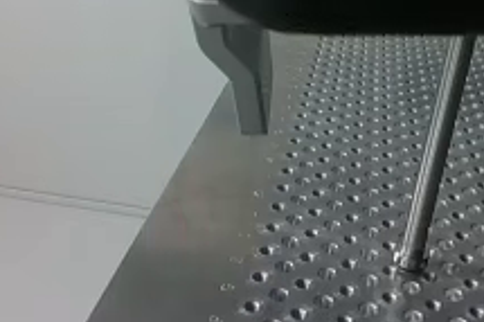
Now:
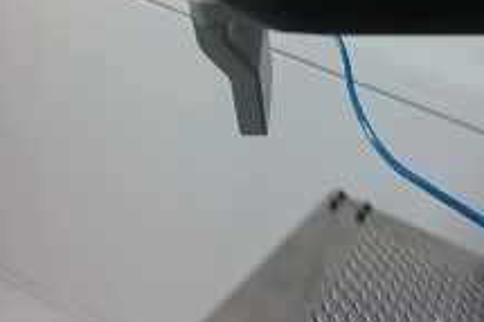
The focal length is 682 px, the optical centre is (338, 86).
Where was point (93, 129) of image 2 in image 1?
[1, 18]
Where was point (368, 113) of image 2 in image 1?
out of view
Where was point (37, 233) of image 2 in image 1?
out of view
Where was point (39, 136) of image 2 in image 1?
out of view
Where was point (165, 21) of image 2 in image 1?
out of view
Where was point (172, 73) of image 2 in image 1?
out of view
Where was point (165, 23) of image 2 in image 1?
out of view
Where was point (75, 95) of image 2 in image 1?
out of view
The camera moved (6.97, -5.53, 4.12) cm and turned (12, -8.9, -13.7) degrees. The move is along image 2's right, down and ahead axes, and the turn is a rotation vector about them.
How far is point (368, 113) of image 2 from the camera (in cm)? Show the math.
In image 1: out of view, so can't triangulate
Depth by eye ~ 119.3 cm
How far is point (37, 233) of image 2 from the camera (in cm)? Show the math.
In image 1: out of view, so can't triangulate
Depth by eye ~ 143.8 cm
